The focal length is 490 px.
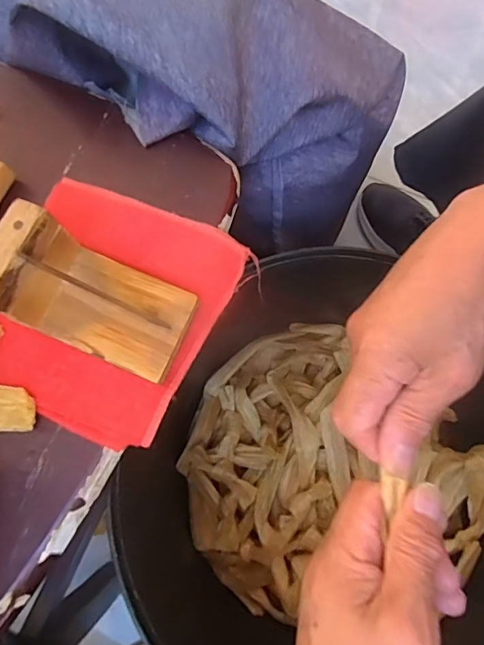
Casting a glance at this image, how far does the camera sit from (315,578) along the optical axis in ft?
0.844

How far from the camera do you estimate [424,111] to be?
0.844 metres

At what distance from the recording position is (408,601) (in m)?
0.234

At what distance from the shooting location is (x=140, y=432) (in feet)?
1.076

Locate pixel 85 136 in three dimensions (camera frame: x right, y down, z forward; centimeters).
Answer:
(-12.2, -15.1, 37.5)

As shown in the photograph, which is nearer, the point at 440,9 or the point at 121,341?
the point at 121,341

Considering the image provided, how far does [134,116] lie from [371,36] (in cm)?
24.8

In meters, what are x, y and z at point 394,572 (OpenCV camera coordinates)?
(0.071, 0.109, 0.246)

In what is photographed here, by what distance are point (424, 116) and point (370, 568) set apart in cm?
81.7

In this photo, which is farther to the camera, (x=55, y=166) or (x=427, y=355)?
(x=55, y=166)

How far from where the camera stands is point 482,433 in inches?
18.45

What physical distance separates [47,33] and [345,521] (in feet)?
1.266

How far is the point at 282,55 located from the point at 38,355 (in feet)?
0.955

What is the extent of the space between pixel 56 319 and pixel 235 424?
276mm

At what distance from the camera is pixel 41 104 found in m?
0.389

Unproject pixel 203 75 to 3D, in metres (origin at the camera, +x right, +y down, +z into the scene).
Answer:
(-0.026, -0.179, 0.328)

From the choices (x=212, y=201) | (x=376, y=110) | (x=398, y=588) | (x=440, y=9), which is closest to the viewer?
(x=398, y=588)

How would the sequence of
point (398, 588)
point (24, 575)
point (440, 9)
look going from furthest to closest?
point (440, 9)
point (24, 575)
point (398, 588)

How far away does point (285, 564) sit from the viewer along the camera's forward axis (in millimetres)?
519

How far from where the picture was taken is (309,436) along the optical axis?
1.728ft

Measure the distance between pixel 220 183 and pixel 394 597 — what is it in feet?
0.889

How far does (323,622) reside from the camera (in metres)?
0.243
